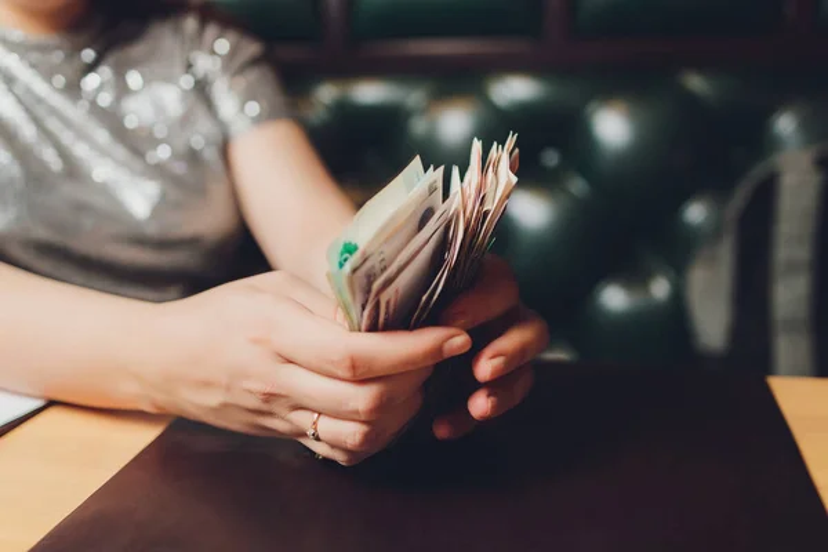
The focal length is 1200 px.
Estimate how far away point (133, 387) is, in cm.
66.3
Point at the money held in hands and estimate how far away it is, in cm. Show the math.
Pixel: (420, 240)
Edge pixels: (345, 313), (516, 140)
Span in the image = √((516 − 345)² + (313 − 140)²) = 243 px
Physical span ≈ 11.5 cm
Depth = focal length × physical span / span in the image = 1200 × 11.5 / 243 = 56.8 cm
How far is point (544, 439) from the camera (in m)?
0.652
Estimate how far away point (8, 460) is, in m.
0.631
